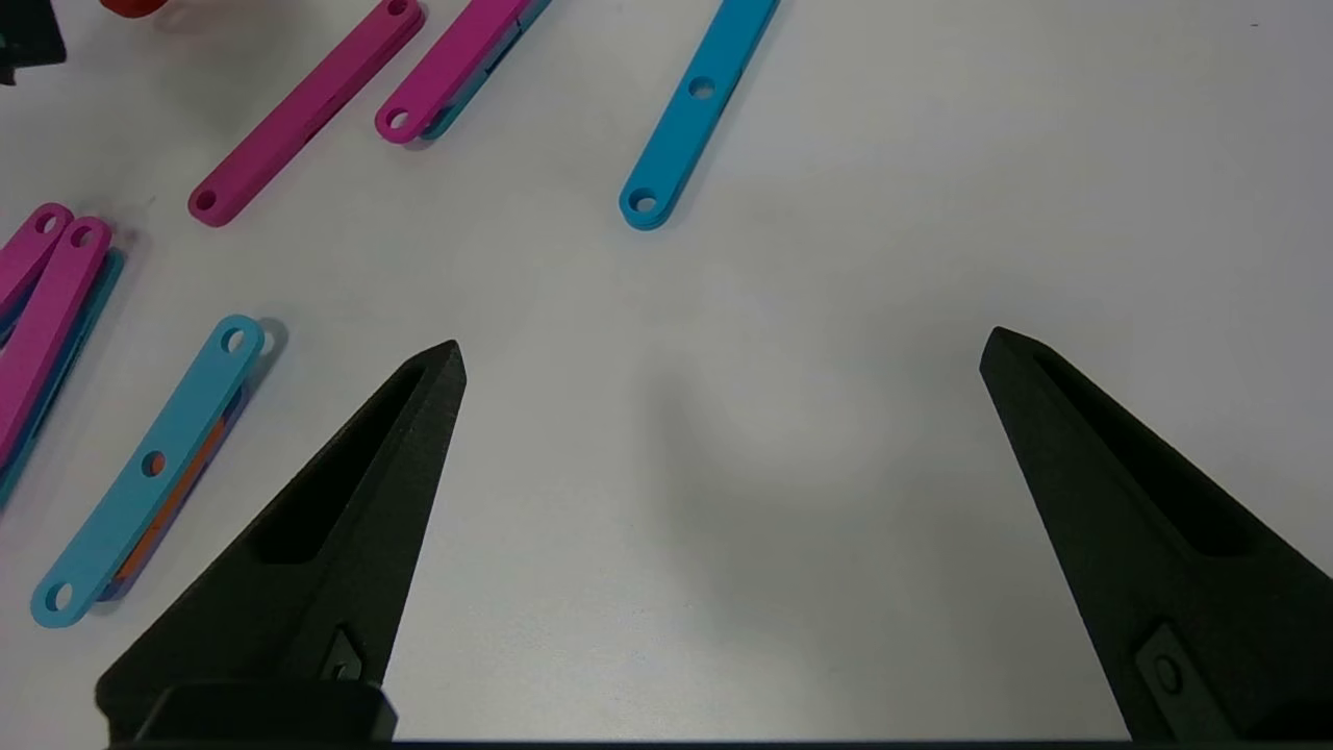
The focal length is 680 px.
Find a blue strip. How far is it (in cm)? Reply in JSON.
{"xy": [696, 105], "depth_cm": 24.7}
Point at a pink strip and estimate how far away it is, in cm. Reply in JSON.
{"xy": [229, 189], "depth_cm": 26.8}
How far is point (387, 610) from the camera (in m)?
0.090
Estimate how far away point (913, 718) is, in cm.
18.6
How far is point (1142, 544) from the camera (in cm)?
7.9
